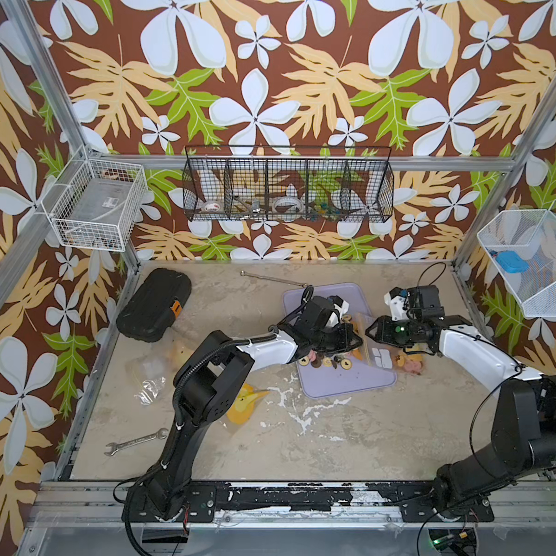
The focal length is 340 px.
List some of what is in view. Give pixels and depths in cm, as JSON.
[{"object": "ziploc bag with yellow cookies", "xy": [143, 371], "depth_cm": 92.6}, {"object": "black base mounting rail", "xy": [416, 501], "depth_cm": 74.2}, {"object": "blue object in basket", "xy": [510, 261], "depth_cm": 86.5}, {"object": "black hard case", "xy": [158, 301], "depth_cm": 103.8}, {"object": "small metal wrench", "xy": [116, 446], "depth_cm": 82.7}, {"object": "white wire basket", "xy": [95, 204], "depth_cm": 87.0}]
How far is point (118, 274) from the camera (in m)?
1.188
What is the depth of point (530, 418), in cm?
45.3
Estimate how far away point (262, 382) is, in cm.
94.2
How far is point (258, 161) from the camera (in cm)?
93.1
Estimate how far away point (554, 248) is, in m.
0.822
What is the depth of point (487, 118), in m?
0.878
